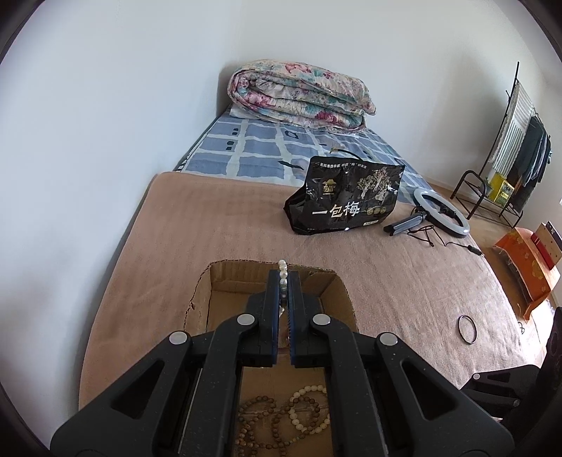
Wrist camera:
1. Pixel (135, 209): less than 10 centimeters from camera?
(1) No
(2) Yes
(1) No
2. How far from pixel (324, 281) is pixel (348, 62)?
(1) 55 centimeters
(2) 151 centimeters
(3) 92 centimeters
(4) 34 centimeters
(2) 151 centimeters
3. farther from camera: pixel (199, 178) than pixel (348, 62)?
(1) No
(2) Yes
(1) No
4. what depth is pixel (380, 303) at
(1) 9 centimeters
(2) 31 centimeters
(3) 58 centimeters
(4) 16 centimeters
(2) 31 centimeters
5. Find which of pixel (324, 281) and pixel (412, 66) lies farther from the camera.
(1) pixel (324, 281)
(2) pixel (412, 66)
(2) pixel (412, 66)
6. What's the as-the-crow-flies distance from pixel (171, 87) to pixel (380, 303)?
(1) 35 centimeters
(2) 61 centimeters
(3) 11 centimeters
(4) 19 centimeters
(2) 61 centimeters
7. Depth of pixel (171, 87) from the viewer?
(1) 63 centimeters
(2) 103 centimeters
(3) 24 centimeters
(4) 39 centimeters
(4) 39 centimeters
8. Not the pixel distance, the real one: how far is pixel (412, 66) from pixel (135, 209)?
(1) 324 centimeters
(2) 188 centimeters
(2) 188 centimeters
